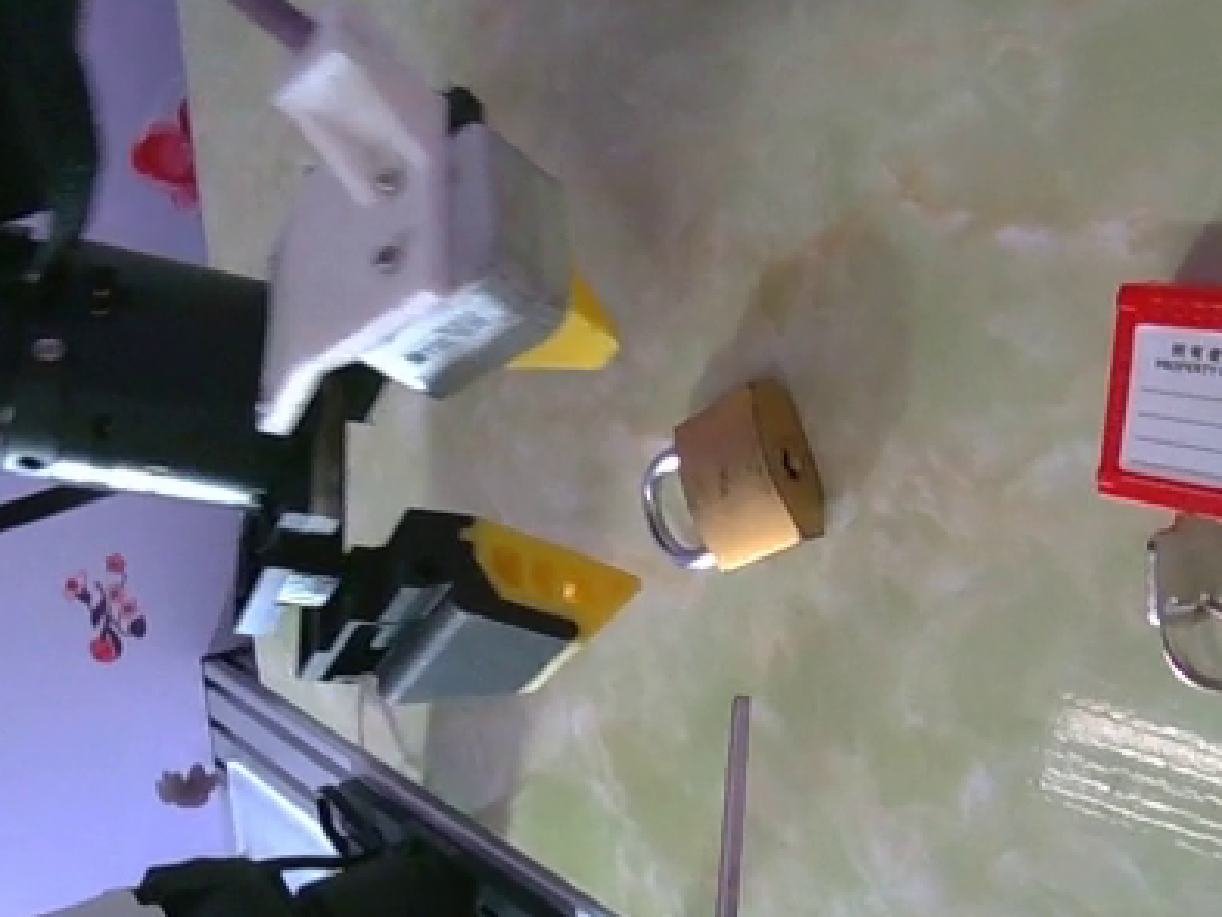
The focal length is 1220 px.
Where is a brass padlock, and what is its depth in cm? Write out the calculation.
Location: (741, 458)
Endpoints: (700, 413), (758, 557)
Span in the image = √((758 − 700)² + (557 − 413)²) = 155 px
Actual span ≈ 4.6 cm
Depth = focal length × actual span / span in the image = 1220 × 4.6 / 155 = 36.2 cm
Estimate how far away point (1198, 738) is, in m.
0.28
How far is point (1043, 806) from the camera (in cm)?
31.4
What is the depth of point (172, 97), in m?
0.74
